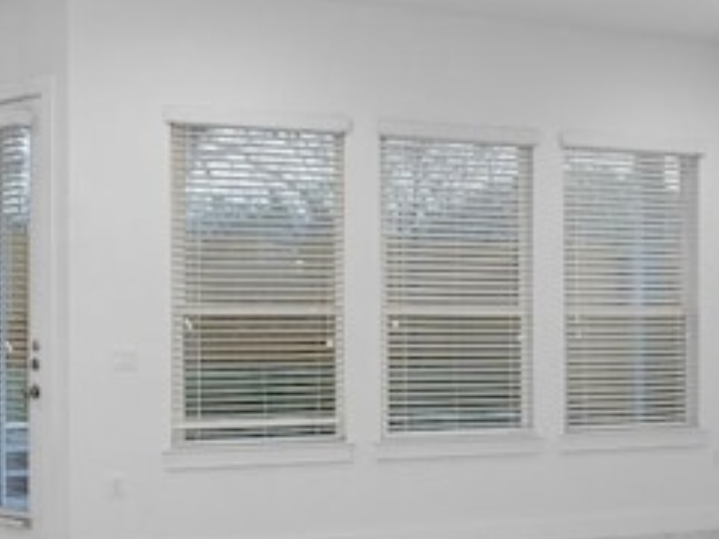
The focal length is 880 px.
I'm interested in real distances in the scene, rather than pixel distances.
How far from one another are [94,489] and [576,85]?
11.3 ft

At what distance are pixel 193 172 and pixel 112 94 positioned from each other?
53 centimetres

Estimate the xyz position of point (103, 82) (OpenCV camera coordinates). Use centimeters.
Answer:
(-123, -93, 497)

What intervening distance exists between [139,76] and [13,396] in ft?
5.98

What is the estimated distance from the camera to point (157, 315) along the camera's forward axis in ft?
16.1

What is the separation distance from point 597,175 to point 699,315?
3.54ft

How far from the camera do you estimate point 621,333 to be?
5.16 metres

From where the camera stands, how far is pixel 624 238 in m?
5.20

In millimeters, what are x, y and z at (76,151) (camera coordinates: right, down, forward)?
(-1355, -576, 4940)

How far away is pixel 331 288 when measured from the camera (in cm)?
503

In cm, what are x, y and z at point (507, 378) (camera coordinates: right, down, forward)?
(88, 65, 509)

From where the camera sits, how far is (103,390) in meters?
4.87

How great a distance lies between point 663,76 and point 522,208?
1.22m

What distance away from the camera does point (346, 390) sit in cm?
497

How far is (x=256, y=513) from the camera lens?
4860mm

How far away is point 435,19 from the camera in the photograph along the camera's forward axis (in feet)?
16.9

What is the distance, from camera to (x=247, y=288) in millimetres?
5000

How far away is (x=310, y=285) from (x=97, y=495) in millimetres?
1503
